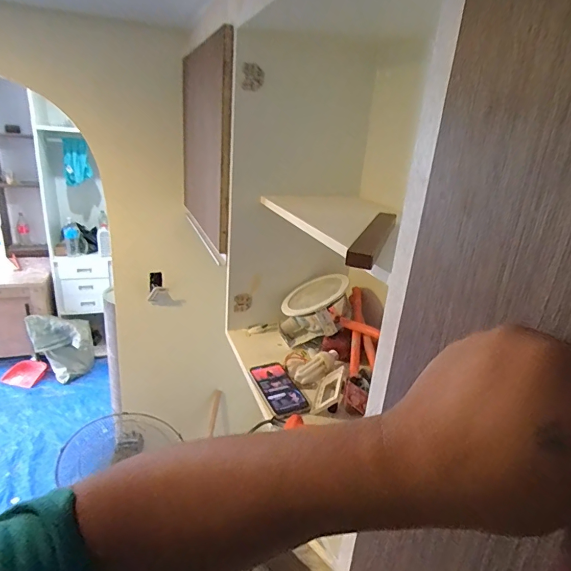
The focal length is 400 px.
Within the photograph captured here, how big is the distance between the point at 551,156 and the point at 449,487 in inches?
6.88

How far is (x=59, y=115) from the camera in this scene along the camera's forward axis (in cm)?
232.1

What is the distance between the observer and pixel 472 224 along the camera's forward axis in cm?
26.3

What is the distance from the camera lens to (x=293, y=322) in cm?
102.4

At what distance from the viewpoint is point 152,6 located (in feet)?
3.729

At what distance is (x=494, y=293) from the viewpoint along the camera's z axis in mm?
250

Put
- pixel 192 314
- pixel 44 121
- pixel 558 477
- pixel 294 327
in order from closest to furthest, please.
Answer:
1. pixel 558 477
2. pixel 294 327
3. pixel 192 314
4. pixel 44 121

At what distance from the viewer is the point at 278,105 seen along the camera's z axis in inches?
35.08

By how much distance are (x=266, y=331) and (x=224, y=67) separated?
2.029 ft

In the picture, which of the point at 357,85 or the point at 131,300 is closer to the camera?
the point at 357,85

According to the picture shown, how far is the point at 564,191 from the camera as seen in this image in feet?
0.684

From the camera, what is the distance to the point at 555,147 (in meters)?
0.211

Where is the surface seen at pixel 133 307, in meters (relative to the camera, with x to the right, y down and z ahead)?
(-0.637, 0.093, 1.692)

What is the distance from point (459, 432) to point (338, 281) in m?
0.845

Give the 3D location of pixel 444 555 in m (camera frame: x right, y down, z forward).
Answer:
(0.121, 0.205, 0.307)

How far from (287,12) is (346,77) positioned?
0.616ft

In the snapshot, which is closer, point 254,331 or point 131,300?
point 254,331

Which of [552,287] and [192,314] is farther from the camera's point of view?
[192,314]

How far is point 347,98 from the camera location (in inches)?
36.03

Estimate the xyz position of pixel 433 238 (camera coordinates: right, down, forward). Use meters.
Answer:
(0.109, -0.035, 0.296)

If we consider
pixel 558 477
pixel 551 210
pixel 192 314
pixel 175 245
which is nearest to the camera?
pixel 558 477

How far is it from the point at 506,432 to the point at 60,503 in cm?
26.3

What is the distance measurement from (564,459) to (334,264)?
2.967ft
